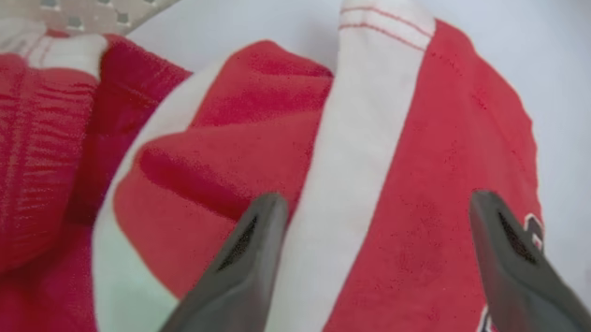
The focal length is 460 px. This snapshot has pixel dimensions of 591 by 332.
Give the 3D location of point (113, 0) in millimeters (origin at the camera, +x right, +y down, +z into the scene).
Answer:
(-67, -62, 182)

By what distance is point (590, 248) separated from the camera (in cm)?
17.4

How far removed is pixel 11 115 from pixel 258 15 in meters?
0.10

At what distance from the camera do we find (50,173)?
138 millimetres

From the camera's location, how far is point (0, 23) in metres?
0.15

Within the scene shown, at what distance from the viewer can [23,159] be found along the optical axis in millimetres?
133

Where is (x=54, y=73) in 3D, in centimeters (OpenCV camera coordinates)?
(-6.5, -2.5, 13.4)

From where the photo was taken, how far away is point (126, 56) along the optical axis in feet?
0.51

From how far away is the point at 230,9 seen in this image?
19.4 centimetres

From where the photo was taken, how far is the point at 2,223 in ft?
0.43

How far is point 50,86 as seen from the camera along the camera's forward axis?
0.13 meters

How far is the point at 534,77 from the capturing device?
0.18 m

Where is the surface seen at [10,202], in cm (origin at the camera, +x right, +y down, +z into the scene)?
(-7.5, 1.0, 13.3)
